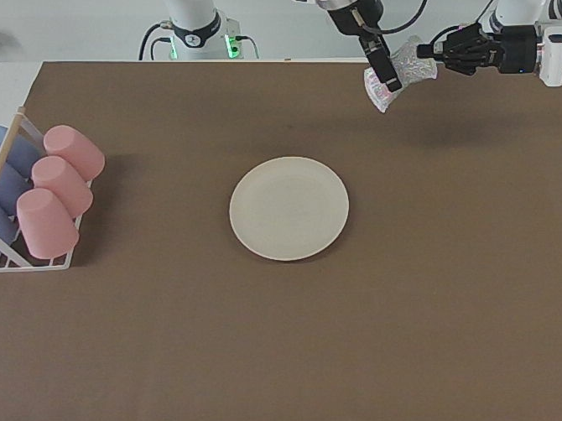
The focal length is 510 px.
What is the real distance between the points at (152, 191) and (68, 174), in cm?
17.5
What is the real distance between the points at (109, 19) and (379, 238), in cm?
144.9
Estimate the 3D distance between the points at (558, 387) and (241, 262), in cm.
57.5
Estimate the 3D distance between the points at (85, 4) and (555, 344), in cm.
182.7
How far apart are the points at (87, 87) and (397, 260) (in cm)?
81.2
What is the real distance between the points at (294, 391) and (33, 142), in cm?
65.2
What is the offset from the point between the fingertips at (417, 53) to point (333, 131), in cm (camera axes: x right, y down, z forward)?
-14.8, 10.6, 30.5
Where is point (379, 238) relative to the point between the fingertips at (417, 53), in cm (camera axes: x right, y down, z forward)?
-5.3, 31.8, 15.5
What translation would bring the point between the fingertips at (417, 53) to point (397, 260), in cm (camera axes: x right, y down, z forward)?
-2.2, 35.5, 12.9
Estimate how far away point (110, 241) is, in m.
0.961
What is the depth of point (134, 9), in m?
1.845
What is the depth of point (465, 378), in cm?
83.3
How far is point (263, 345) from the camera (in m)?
0.858
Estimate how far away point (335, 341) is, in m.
0.862
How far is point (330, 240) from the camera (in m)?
0.960
